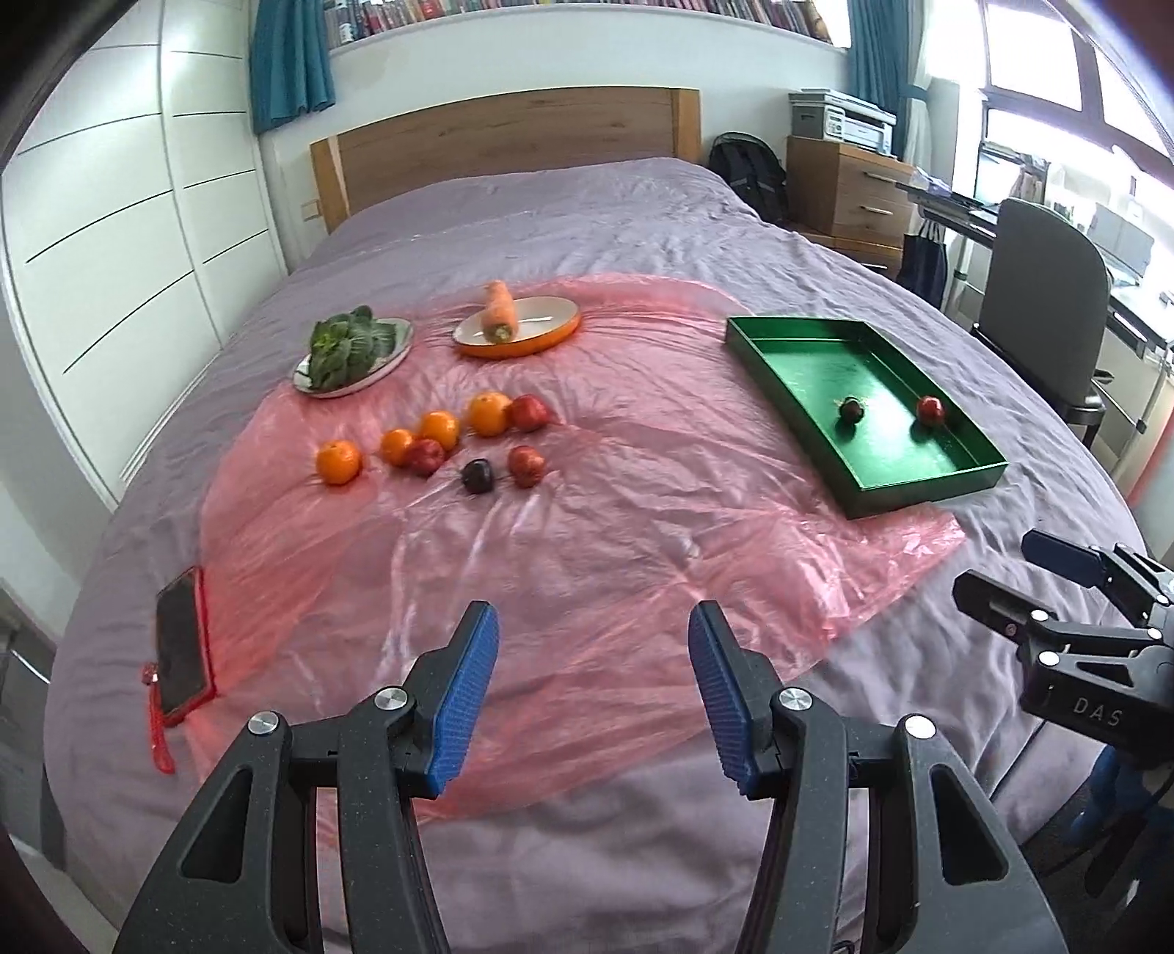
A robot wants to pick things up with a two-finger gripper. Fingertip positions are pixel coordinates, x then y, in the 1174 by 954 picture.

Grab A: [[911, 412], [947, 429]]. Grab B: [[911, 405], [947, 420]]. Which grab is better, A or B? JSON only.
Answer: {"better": "B", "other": "misses"}

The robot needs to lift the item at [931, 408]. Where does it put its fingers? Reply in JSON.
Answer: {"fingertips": [[915, 398], [947, 427]]}

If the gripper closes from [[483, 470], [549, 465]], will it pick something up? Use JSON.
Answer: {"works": false, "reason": "blocked"}

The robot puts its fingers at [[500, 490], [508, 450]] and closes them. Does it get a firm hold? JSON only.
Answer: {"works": false, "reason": "slips"}

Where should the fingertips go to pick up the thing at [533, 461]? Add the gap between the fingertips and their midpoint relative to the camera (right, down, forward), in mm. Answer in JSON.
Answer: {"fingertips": [[497, 475], [555, 462]], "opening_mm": 48, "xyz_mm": [-51, -23, 363]}

